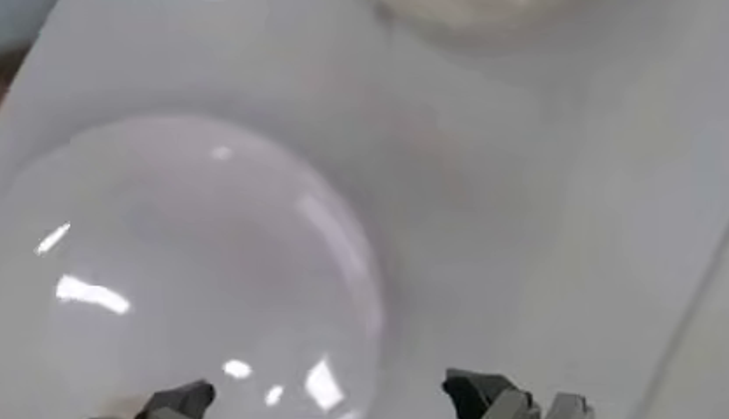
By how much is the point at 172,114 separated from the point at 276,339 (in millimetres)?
190

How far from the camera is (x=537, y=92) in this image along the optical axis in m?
0.53

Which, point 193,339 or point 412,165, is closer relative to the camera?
point 193,339

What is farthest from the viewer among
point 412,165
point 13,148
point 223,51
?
point 412,165

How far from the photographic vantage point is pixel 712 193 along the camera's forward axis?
1.899 ft

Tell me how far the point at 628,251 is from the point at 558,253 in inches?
2.81

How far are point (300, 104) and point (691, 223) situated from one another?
0.38 meters

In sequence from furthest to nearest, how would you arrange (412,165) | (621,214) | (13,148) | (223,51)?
1. (621,214)
2. (412,165)
3. (223,51)
4. (13,148)

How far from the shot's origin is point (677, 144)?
1.863 feet

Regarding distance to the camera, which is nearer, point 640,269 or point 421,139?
point 421,139

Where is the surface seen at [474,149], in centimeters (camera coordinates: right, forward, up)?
(9.1, 50.9, 4.9)

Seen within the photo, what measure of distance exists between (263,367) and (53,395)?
161 millimetres

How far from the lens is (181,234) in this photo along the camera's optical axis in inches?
16.84

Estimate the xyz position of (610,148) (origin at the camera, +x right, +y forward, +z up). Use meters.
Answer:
(0.218, 0.548, 0.053)

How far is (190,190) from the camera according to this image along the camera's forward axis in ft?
1.40

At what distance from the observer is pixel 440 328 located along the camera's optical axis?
49.8 centimetres

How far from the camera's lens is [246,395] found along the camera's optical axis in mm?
444

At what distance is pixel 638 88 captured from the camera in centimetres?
55.7

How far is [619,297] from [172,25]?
45.2 cm

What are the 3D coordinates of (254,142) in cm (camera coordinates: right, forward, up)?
(-8.3, 43.0, 4.9)

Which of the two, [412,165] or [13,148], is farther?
[412,165]

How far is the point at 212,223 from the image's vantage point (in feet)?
1.42

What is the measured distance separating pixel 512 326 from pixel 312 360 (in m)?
0.18
